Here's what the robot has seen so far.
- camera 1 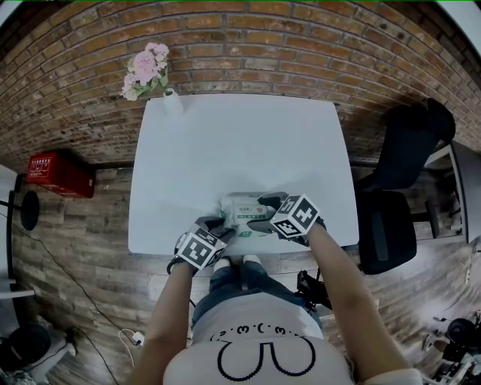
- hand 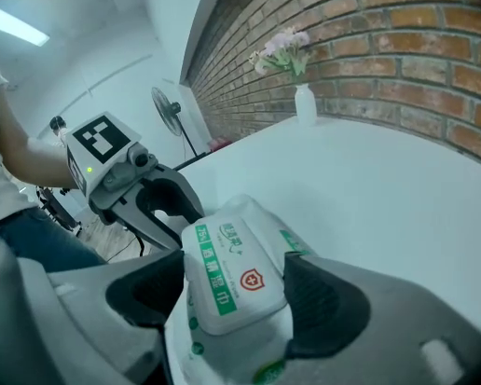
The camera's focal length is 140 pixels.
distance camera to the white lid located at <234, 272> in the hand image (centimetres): 10
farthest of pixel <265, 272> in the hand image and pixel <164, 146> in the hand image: pixel <164, 146> in the hand image
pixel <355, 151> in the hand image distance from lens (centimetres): 24
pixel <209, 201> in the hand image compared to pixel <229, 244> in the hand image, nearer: pixel <229, 244> in the hand image
